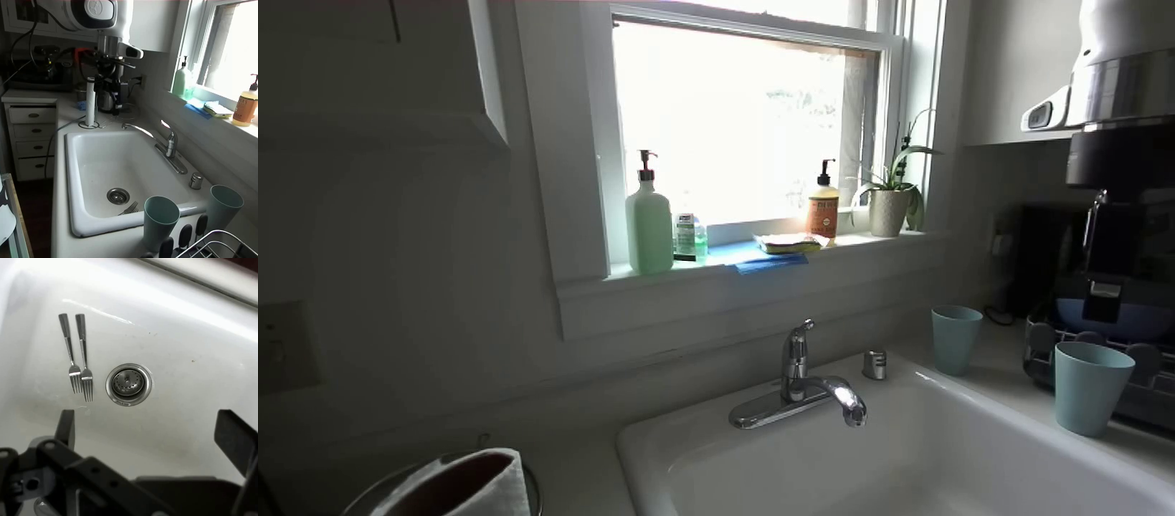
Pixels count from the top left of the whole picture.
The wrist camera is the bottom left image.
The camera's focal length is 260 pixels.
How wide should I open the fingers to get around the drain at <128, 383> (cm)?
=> 11.2 cm
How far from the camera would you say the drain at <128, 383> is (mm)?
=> 657 mm
